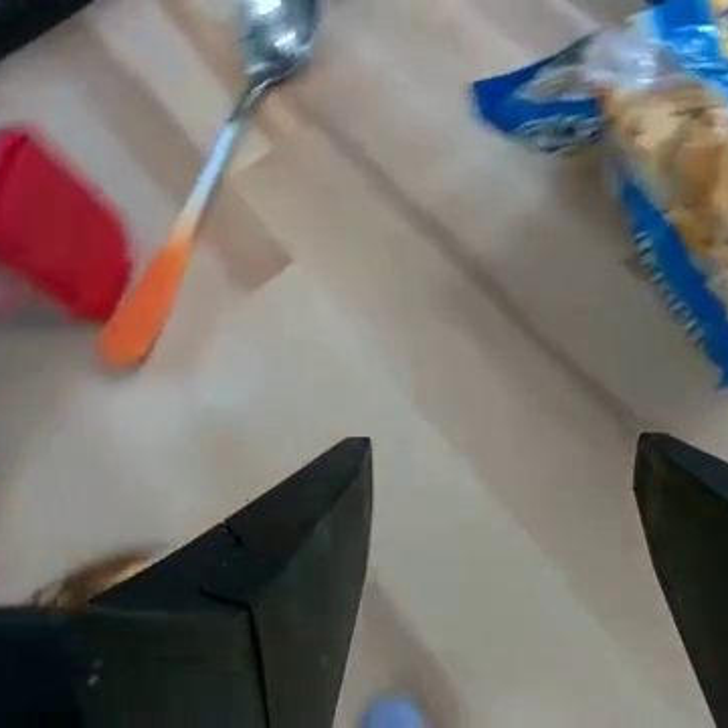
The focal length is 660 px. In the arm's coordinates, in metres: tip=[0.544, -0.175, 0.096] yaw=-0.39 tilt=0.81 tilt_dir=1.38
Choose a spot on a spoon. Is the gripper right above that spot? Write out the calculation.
Spoon: pixel (146, 310)
Spot straight below the gripper: (558, 556)
Error right in the image ≈ -0.150 m
Error up in the image ≈ 0.092 m
Image right, in the arm's axes = (cos(yaw), sin(yaw)) = (cos(-0.39), sin(-0.39)) = (0.925, -0.380)
Image up, in the arm's axes = (-sin(yaw), cos(yaw)) = (0.380, 0.925)
Move = error right × image right + error up × image up = -0.150 × (0.925, -0.380) + 0.092 × (0.380, 0.925) = (-0.104, 0.142) m
Target = tip + move = (0.544, -0.175) + (-0.104, 0.142) = (0.440, -0.033) m
Length of the move = √((-0.104)² + 0.142²) = 0.176 m
Lined up (within 0.02 m)? 0.176 ≥ 0.02, so no
